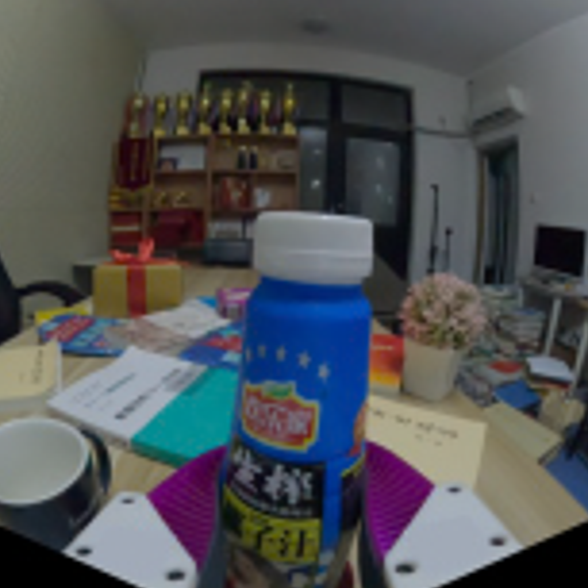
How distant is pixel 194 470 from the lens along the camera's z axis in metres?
0.106

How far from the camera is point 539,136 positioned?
208.0 cm

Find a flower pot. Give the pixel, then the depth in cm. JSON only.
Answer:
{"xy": [440, 320], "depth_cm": 38.4}

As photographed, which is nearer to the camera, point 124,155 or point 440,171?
point 124,155

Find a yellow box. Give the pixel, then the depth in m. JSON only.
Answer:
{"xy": [140, 282], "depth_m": 0.668}

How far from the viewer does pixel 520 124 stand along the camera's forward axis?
2.333 meters

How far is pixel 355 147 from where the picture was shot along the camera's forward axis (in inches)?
131.93

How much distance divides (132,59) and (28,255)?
2.428m

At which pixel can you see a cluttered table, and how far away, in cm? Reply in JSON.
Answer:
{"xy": [474, 463], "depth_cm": 25.5}

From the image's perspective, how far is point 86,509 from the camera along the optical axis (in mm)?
118

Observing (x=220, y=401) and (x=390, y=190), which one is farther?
(x=390, y=190)

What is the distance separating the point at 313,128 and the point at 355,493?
3.672m

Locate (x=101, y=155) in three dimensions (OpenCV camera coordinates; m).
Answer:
(-1.775, -1.318, 2.555)

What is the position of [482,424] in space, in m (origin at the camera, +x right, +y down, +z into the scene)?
(0.219, 0.148, 0.322)

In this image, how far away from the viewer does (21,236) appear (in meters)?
1.587

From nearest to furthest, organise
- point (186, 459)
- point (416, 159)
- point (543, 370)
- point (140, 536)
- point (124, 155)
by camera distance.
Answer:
point (140, 536), point (186, 459), point (543, 370), point (124, 155), point (416, 159)

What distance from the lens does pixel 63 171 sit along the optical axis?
6.483ft

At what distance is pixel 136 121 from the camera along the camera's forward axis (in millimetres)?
2861

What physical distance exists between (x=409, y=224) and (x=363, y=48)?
2.145 metres

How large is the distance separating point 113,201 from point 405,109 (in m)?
3.307
